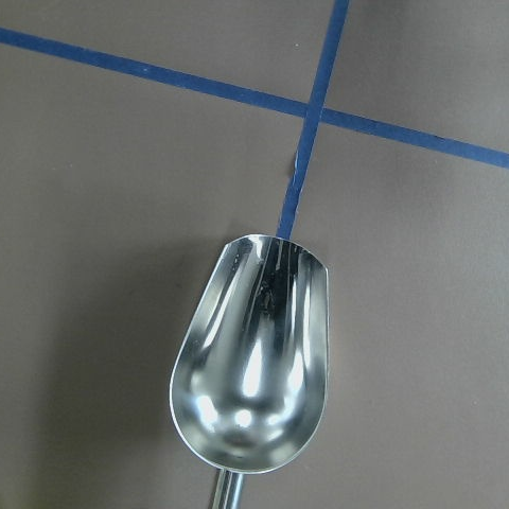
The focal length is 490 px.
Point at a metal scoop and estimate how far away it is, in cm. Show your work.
Pixel: (248, 387)
Edges: (248, 235), (248, 472)
Apparent size = 472 - 235 = 237 px
True size ≈ 14.9 cm
Depth = focal length * true size / apparent size = 490 * 14.9 / 237 = 30.8 cm
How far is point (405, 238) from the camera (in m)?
0.345
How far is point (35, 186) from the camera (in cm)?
33.7
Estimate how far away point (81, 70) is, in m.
0.335
